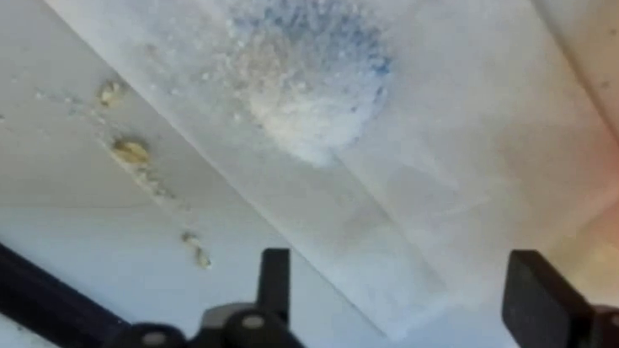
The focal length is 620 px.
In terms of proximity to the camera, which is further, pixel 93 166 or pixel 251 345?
pixel 93 166

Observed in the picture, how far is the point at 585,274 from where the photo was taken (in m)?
0.214

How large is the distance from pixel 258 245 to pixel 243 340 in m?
0.084

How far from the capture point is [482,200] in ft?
0.650

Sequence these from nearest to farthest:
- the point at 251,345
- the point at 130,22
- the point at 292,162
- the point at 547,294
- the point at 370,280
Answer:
the point at 251,345, the point at 547,294, the point at 130,22, the point at 292,162, the point at 370,280

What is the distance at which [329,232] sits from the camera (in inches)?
7.79

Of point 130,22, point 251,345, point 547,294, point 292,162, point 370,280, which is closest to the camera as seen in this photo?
point 251,345

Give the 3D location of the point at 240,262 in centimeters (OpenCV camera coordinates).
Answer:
(-2.3, 2.9, 20.0)

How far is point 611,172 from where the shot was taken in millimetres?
198

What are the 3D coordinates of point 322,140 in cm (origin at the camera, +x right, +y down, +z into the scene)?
(0.4, -1.0, 18.4)

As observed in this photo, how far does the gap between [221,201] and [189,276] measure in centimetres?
3.0

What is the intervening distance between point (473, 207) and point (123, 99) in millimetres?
112

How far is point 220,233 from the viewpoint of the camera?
0.639 feet

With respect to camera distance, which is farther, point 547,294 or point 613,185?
point 613,185

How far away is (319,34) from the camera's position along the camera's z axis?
171 mm

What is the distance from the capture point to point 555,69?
7.18 inches

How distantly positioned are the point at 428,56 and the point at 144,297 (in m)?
0.118

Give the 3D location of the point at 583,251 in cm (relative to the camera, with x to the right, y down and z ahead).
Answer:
(9.1, 2.6, 21.0)

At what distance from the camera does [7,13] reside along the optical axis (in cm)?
16.3

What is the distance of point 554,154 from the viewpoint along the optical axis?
7.62 inches

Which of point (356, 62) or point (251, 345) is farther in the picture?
point (356, 62)

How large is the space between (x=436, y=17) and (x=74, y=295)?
0.463 ft

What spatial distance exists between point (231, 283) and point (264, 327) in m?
0.086
